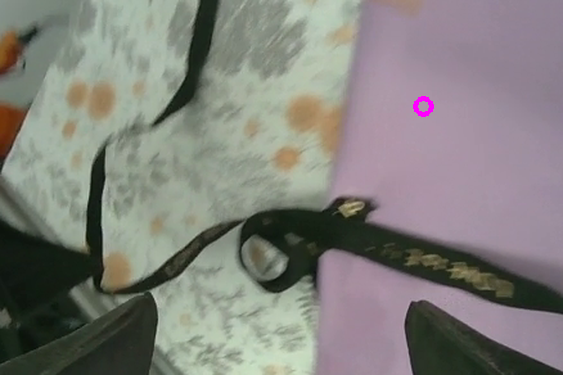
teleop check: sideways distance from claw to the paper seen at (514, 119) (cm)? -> right: 13.6
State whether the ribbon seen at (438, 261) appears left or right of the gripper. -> right
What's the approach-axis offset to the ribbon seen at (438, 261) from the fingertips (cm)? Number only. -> 11.2
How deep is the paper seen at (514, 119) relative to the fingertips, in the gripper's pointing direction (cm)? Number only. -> 16.7
